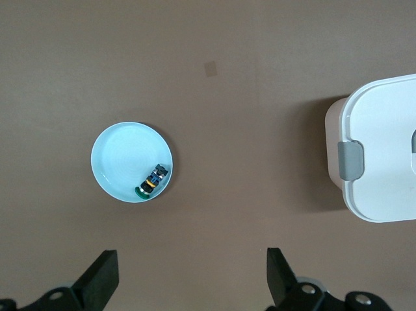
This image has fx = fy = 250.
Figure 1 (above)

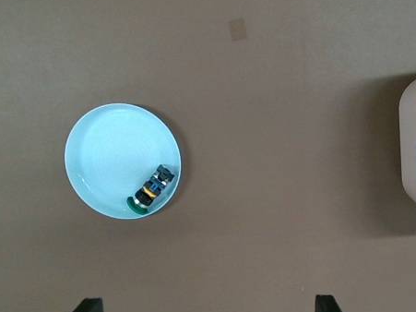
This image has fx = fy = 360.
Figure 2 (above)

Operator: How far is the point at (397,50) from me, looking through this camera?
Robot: 508 millimetres
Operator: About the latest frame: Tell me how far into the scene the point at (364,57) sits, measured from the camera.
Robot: 516 millimetres
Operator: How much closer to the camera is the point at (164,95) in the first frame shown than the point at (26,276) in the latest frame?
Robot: 103 millimetres
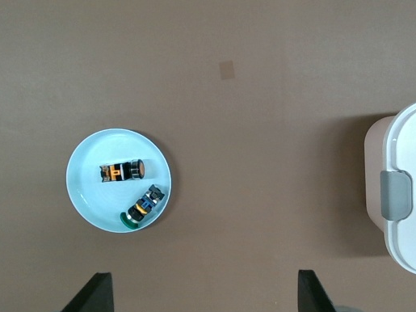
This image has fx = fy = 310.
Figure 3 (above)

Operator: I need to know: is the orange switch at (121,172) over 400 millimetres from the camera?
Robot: yes
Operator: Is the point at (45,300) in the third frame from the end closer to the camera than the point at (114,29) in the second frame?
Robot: yes
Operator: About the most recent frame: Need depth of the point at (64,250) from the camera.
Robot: 601 millimetres
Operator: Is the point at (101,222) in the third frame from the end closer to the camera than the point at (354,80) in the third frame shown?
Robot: no
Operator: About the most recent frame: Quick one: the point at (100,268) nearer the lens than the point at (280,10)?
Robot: no
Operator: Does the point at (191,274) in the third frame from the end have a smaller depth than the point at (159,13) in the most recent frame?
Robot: no
